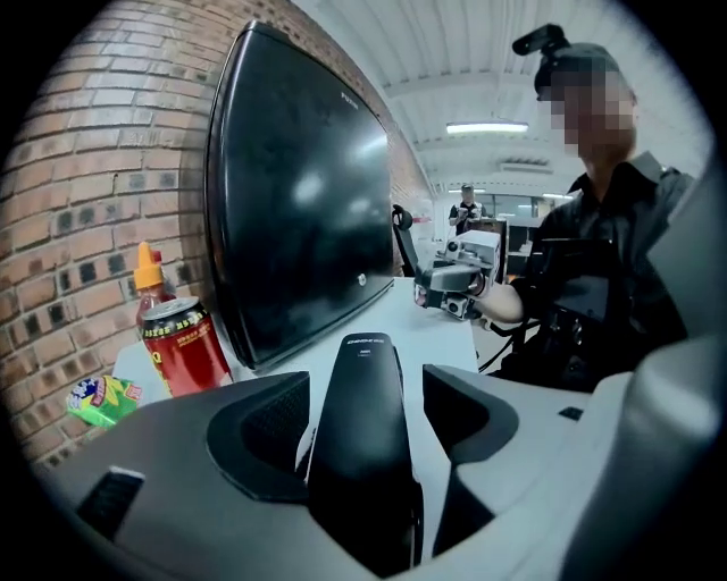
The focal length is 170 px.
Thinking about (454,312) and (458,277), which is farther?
(454,312)

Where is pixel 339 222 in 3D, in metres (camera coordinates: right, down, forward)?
(-0.042, -0.107, 0.260)

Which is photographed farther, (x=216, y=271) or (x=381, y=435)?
(x=216, y=271)

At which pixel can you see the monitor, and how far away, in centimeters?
(297, 194), 18.6 centimeters

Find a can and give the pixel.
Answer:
[183,346]

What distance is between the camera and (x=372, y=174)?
0.33 meters

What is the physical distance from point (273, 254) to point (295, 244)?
0.03 m

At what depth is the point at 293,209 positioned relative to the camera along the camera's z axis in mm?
186

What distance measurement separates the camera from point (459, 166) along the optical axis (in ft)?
9.83

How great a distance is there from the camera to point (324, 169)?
215mm

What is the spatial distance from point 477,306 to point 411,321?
14.0 cm

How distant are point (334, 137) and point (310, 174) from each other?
0.314 feet

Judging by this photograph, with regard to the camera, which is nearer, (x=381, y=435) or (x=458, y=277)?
(x=381, y=435)

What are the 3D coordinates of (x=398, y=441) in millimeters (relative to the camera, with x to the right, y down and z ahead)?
(16, 74, 66)

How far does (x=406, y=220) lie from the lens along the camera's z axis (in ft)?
3.68

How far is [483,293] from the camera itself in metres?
0.25

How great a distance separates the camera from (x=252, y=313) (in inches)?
6.34

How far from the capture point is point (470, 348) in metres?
0.23

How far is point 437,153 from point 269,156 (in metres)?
3.96

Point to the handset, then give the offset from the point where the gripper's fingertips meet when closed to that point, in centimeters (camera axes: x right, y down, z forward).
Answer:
[361, 444], offset (-1.0, 2.0, -4.5)
